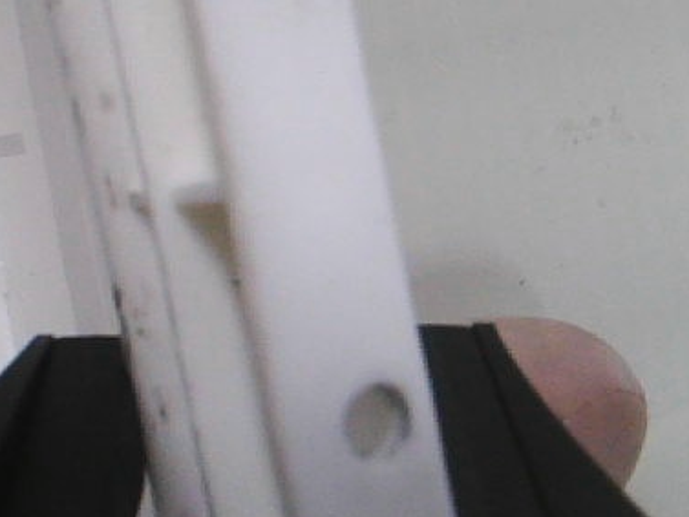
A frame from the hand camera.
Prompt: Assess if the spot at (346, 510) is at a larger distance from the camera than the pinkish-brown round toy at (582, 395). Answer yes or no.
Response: no

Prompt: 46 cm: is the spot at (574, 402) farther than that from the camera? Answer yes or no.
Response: no

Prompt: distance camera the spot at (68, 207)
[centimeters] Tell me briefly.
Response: 18.8 cm, roughly.

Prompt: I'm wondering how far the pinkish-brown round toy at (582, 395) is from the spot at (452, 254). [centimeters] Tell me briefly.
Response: About 8.1 cm.

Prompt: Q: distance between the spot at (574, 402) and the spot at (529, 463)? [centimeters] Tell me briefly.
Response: Around 21.3 cm.

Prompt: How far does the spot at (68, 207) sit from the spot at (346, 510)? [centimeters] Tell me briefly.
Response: Around 14.0 cm.

